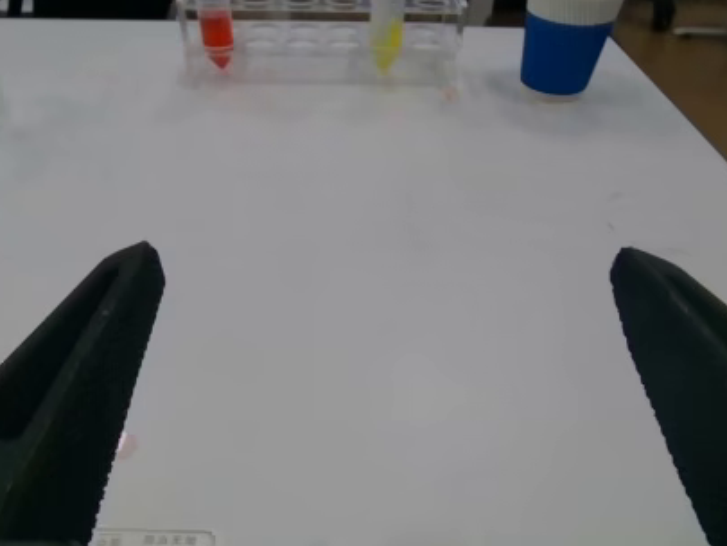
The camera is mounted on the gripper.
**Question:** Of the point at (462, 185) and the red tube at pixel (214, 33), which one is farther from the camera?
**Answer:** red tube at pixel (214, 33)

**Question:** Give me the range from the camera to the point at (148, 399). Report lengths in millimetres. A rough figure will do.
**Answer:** 266

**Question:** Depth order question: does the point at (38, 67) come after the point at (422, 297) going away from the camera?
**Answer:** Yes

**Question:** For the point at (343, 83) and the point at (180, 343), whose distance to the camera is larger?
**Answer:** point at (343, 83)

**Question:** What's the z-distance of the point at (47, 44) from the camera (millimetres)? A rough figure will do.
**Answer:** 583

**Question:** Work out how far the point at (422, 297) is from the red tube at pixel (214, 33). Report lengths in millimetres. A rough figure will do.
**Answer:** 320

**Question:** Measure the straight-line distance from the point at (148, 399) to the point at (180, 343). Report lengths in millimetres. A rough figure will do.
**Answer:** 36

